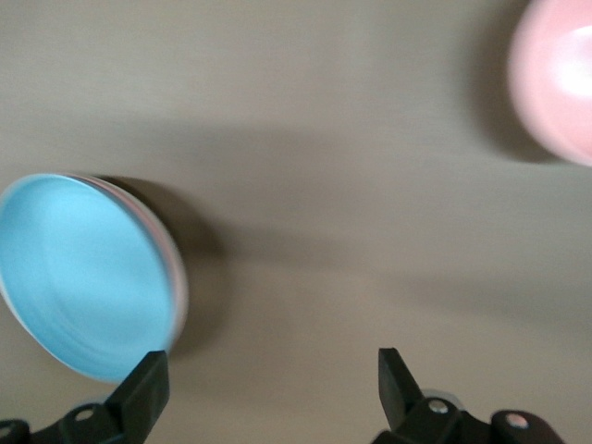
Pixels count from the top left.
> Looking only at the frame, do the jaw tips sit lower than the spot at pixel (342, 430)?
no
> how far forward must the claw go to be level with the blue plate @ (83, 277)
203 mm
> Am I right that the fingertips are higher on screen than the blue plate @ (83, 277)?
no
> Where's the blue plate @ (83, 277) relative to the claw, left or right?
left
